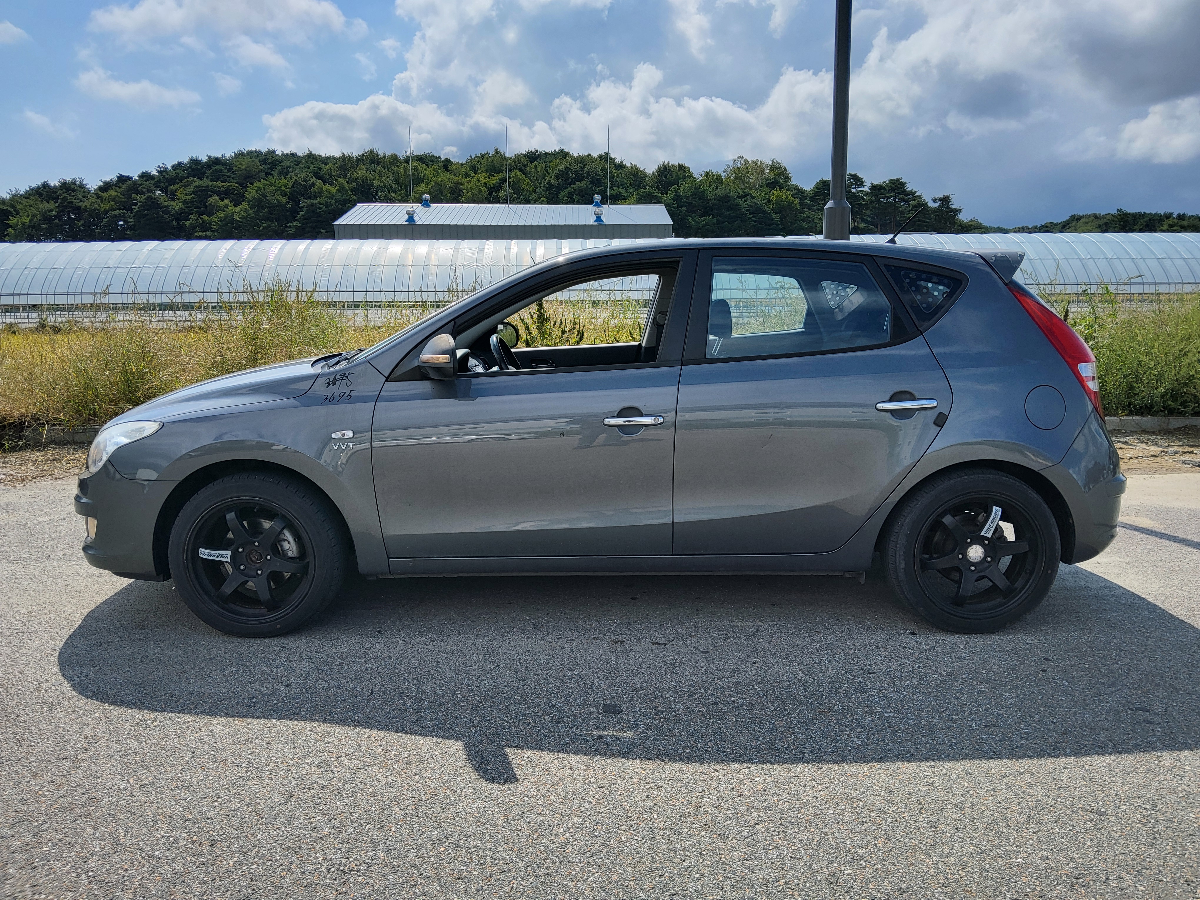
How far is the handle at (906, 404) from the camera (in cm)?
316.5
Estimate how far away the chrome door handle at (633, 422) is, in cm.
319.5
